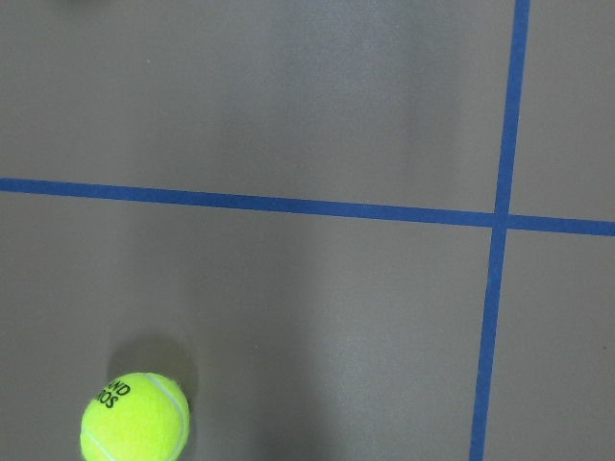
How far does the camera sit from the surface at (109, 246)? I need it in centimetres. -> 32.9 centimeters
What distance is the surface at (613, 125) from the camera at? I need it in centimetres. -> 30.5 centimeters
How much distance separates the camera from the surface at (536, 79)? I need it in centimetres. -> 30.6 centimeters
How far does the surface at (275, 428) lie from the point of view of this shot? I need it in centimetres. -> 32.9 centimeters
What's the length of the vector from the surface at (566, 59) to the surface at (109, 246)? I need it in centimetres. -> 35.1 centimeters
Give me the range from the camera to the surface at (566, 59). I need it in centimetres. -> 30.4 centimeters
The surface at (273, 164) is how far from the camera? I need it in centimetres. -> 31.9 centimeters
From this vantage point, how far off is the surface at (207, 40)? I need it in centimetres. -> 31.6 centimeters
